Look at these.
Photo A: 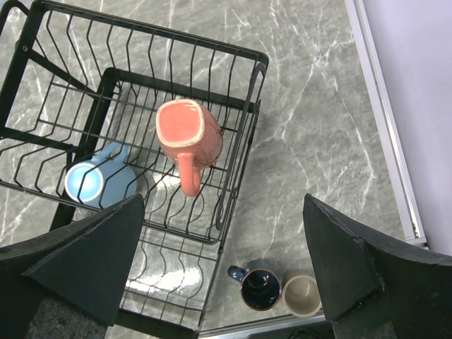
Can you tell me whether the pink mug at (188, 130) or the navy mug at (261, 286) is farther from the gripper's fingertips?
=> navy mug
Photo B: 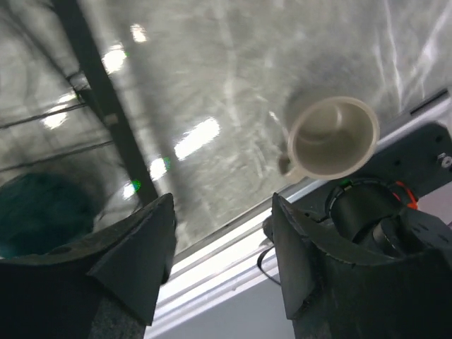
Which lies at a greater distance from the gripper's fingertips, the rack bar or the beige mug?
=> beige mug
